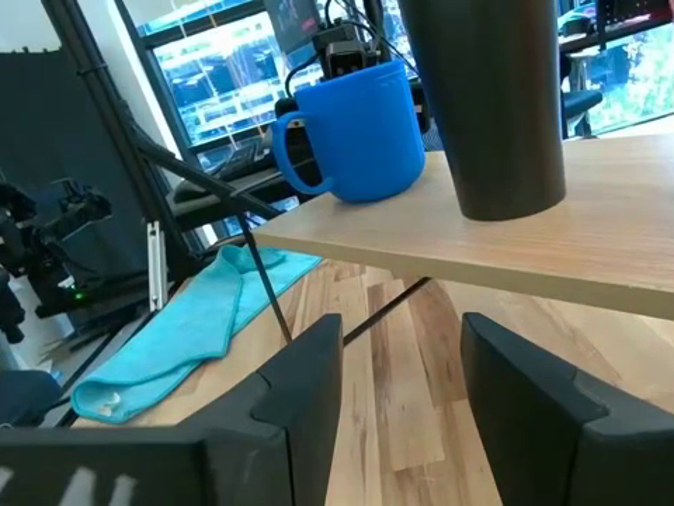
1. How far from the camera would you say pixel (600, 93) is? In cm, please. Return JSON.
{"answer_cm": 341.9}
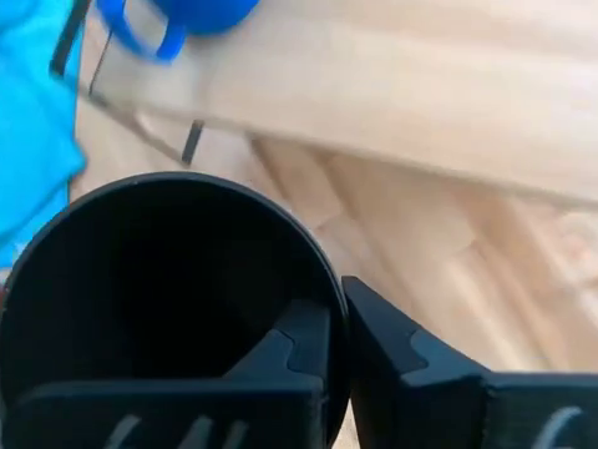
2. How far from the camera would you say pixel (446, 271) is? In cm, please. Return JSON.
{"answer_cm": 35.5}
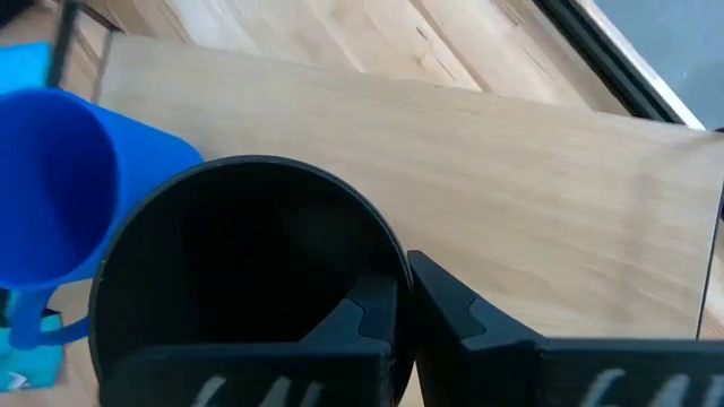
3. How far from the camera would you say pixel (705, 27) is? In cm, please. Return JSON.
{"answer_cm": 36.3}
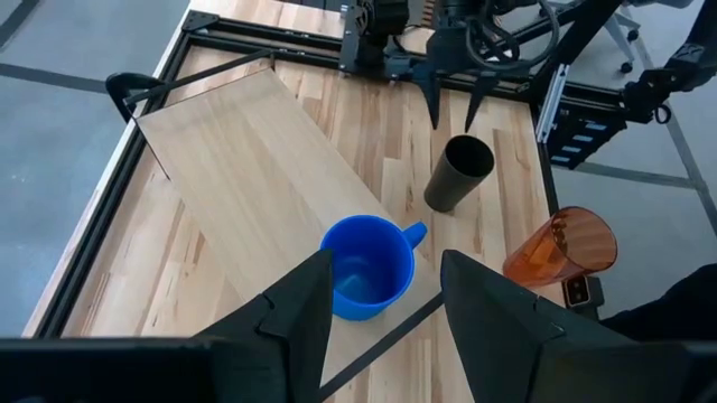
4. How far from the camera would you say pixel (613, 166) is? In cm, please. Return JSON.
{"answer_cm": 203.6}
